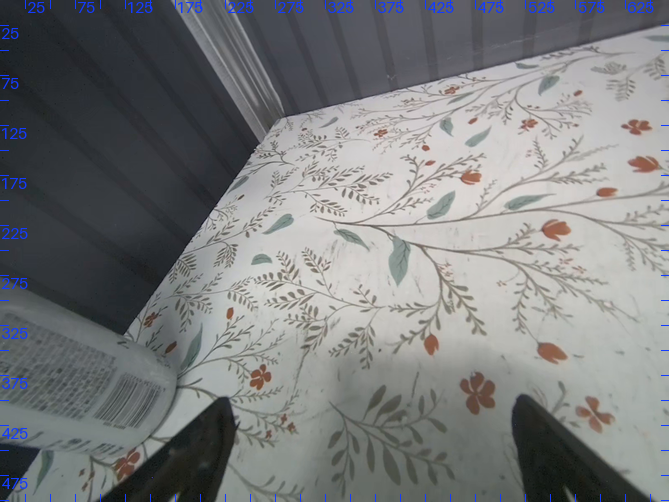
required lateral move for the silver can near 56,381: left
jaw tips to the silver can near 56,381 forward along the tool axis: 33 millimetres
